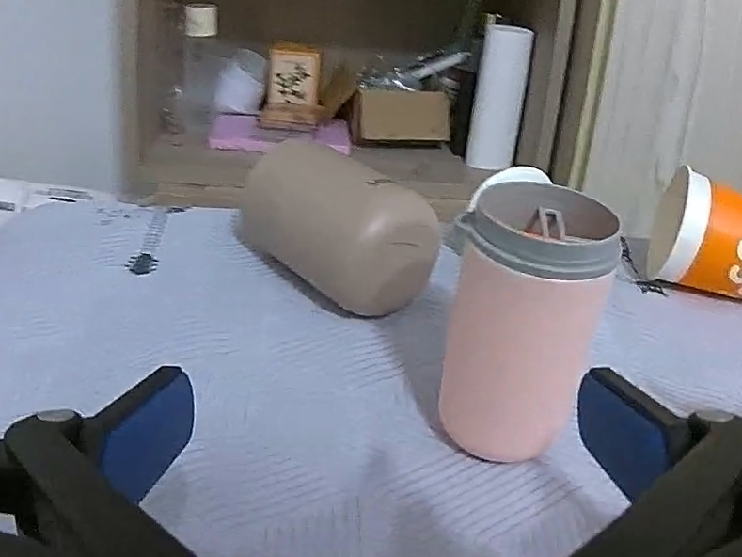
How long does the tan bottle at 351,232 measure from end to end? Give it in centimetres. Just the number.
12.2
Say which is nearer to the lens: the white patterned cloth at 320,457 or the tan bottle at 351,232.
white patterned cloth
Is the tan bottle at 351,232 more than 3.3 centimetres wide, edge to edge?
Yep
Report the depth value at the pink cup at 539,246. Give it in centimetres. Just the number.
24.7
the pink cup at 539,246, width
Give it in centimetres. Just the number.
5.9
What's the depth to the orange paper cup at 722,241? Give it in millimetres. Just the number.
417
